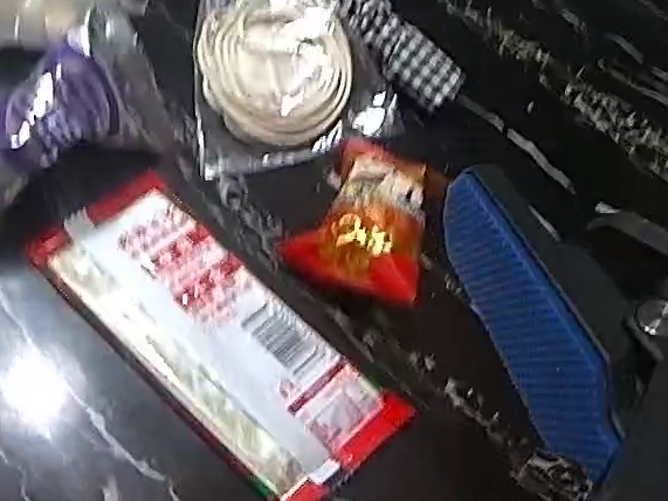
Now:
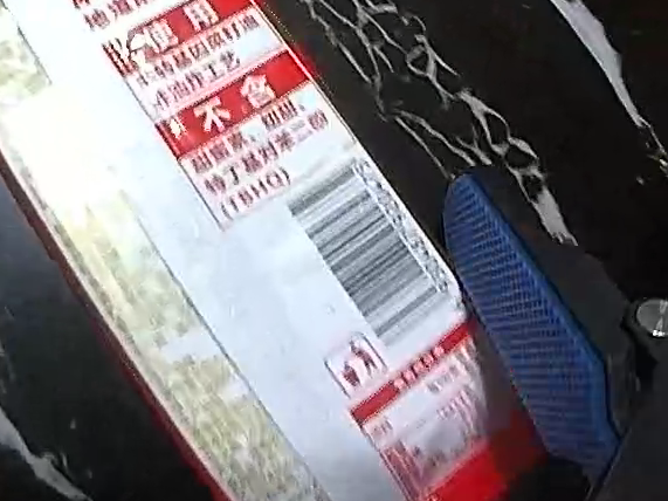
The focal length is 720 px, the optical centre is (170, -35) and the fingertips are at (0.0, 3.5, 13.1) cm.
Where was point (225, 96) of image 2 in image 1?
[202, 279]
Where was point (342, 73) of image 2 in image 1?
[257, 264]
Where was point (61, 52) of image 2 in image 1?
[120, 270]
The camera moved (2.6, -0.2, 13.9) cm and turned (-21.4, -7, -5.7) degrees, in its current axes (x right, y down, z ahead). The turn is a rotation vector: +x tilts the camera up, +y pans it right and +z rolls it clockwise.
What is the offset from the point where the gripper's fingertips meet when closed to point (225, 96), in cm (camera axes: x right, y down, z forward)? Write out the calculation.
Same point in image 1: (202, 279)
Lens distortion: too large to triangulate
Depth ~ 11.8 cm
Right of the camera = (x - centre x) * depth / focal length = (225 - 170) * 11.8 / 720 = 0.9 cm
Down from the camera = (y - centre y) * depth / focal length = (96 - (-35)) * 11.8 / 720 = 2.1 cm
From the fingertips = (right, down, depth) - fingertips = (0.9, 2.1, 11.8) - (0.0, 3.5, 13.1) = (0.9, -1.4, -1.3) cm
Would closing now pinch that exact spot? maybe
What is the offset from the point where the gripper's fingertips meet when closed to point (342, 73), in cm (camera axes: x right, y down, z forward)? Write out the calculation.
Same point in image 1: (257, 264)
Lens distortion: too large to triangulate
Depth ~ 13.1 cm
Right of the camera = (x - centre x) * depth / focal length = (342 - 170) * 13.1 / 720 = 3.1 cm
Down from the camera = (y - centre y) * depth / focal length = (73 - (-35)) * 13.1 / 720 = 2.0 cm
From the fingertips = (right, down, depth) - fingertips = (3.1, 2.0, 13.1) - (0.0, 3.5, 13.1) = (3.1, -1.5, 0.0) cm
Would closing now pinch that exact spot? maybe
